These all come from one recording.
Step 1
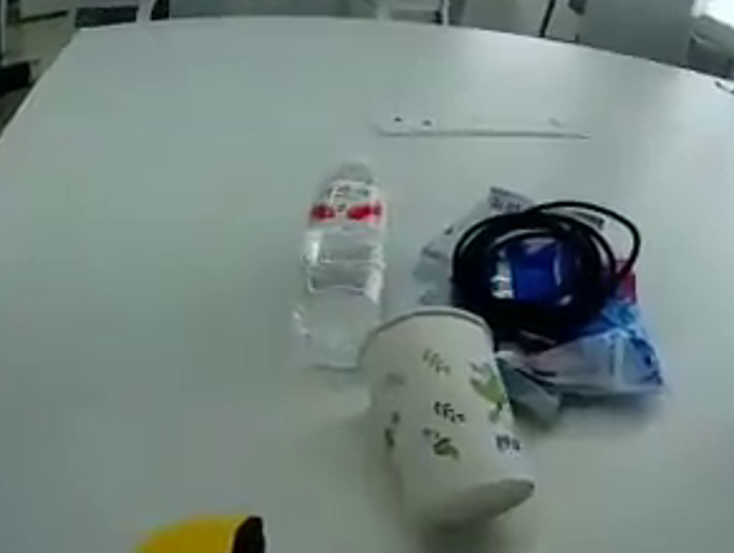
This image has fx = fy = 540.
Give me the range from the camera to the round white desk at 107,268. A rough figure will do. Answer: Maybe 35 centimeters.
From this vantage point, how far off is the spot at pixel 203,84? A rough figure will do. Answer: Roughly 64 centimeters.
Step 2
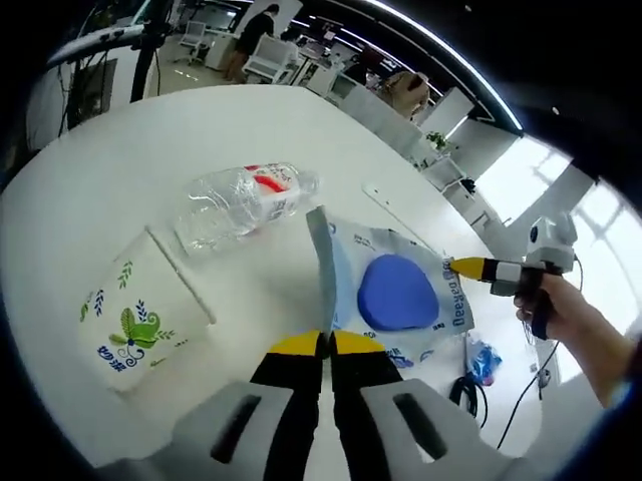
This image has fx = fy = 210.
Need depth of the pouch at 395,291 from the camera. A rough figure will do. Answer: 17 centimeters or so.
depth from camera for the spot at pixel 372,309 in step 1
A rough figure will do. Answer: The camera is 30 centimeters from the spot at pixel 372,309 in step 1.
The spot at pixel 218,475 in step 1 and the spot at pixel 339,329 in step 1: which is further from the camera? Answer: I'd go with the spot at pixel 339,329 in step 1.
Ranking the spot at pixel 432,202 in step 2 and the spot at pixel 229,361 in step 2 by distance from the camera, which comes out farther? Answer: Probably the spot at pixel 432,202 in step 2.
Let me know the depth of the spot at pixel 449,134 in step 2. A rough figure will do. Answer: Roughly 485 centimeters.
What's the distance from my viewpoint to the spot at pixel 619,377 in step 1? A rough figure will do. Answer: Estimated at 27 centimeters.
